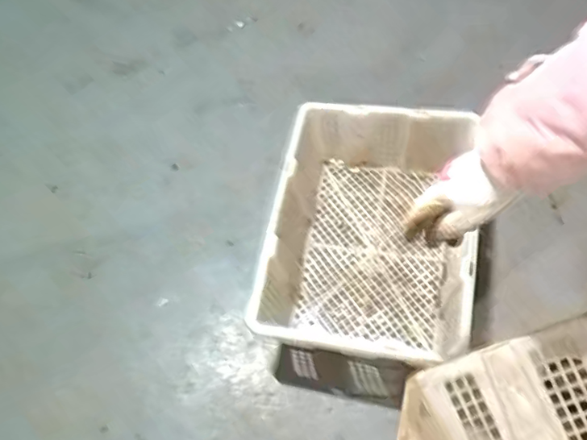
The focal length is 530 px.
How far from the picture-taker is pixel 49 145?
1297mm

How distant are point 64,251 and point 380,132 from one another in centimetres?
73.1

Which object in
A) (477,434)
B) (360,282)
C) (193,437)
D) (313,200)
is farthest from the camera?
(313,200)

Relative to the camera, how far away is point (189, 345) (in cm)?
105.6

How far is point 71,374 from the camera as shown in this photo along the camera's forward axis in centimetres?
102.2

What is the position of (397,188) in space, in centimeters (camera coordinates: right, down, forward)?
(22.5, -6.9, 114.1)

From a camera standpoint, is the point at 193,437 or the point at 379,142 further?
the point at 379,142

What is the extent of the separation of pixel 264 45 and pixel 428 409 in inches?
45.37

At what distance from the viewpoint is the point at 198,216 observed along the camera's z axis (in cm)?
120.0

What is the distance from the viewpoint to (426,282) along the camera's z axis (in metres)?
1.048

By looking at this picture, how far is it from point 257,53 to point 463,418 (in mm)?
1146

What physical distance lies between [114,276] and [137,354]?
0.599 feet

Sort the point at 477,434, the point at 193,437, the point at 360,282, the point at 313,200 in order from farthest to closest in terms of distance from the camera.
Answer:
the point at 313,200 > the point at 360,282 > the point at 193,437 > the point at 477,434

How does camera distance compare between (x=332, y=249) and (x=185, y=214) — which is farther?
(x=185, y=214)

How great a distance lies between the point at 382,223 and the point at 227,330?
38.7 cm

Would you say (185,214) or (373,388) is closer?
(373,388)

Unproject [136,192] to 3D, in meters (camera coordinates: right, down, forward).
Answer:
(-0.369, -0.065, 1.250)

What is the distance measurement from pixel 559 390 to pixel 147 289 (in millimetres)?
792

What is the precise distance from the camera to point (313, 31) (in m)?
1.544

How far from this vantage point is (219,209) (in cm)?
120.7

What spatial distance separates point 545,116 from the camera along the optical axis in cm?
43.4

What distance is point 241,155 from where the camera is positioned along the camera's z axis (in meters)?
1.288

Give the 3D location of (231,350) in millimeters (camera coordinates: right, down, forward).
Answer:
(-123, 259, 1045)
